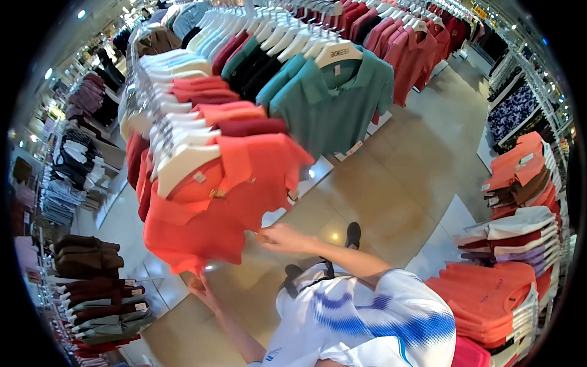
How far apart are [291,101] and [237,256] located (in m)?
0.649

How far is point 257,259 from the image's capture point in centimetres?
133.7

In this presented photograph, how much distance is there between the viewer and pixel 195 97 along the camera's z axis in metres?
0.382

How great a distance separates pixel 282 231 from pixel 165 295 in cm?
186.9

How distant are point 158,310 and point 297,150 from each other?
7.474 ft

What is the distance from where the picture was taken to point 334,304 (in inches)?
12.68

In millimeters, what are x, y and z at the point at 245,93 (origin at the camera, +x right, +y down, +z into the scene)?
(-130, -231, 415)

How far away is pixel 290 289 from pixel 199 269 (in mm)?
291

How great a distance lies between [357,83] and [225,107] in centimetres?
35.0

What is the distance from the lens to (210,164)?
33.2 cm

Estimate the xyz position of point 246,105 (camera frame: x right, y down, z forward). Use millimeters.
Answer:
(-116, -186, 389)

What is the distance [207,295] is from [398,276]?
1.549 ft

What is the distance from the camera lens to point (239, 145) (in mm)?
322

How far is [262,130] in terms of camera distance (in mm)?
364

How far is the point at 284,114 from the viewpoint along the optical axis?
16.95 inches

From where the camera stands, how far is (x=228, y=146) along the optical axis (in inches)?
12.13

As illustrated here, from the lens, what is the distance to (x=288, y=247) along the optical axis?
45.5 centimetres

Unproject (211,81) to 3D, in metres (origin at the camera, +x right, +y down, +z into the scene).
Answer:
(-0.241, -0.294, 0.425)
